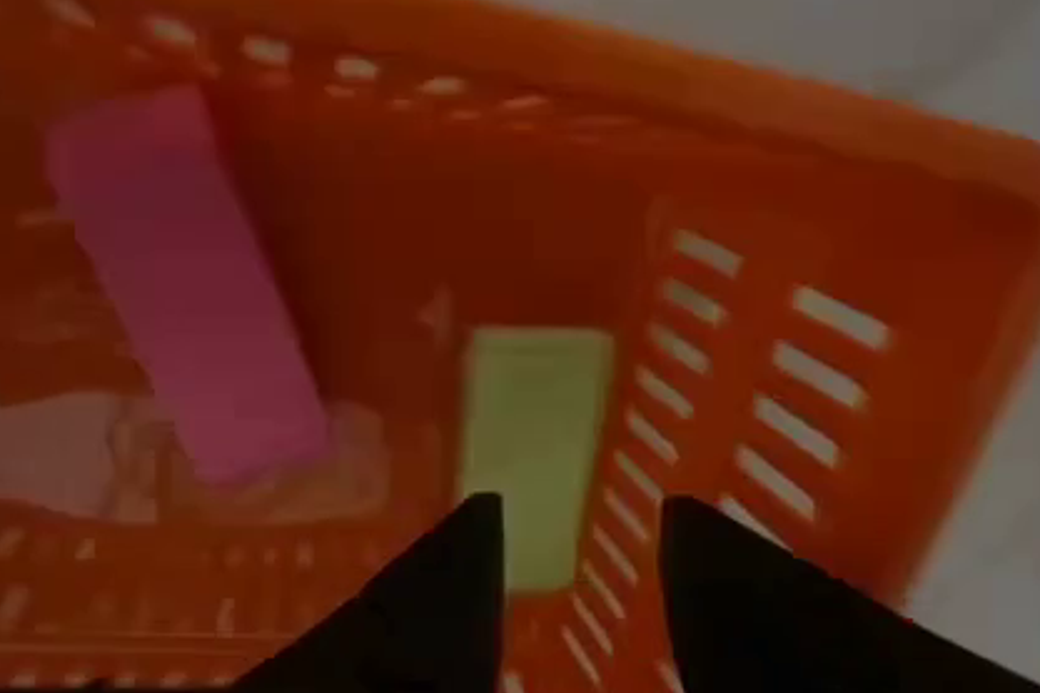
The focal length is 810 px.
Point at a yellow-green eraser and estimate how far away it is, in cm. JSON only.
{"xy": [534, 422], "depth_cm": 12.9}
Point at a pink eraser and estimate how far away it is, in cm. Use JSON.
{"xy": [185, 277], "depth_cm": 10.8}
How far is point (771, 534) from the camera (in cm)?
10.8
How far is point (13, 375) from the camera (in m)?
0.116
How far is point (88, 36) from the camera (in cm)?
10.0
